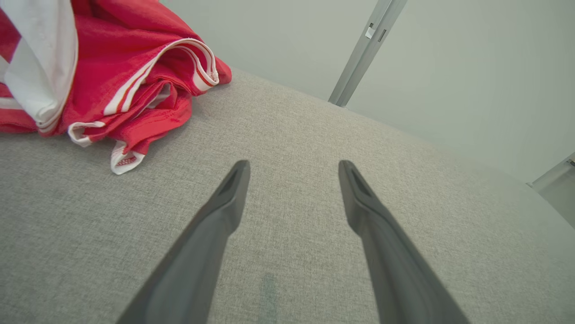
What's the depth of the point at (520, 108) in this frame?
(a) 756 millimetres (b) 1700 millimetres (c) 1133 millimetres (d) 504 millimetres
(a) 756 millimetres

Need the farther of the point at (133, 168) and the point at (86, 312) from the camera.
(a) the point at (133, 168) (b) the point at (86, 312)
(a) the point at (133, 168)

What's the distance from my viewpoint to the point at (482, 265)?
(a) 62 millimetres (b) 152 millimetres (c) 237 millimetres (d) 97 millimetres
(c) 237 millimetres

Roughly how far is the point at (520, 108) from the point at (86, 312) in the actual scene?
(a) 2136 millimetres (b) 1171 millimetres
(b) 1171 millimetres

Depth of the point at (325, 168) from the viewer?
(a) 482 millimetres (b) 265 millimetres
(b) 265 millimetres

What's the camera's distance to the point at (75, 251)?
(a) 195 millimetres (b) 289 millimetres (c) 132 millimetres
(c) 132 millimetres

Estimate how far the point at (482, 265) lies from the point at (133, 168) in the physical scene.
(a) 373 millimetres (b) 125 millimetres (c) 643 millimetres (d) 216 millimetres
(a) 373 millimetres

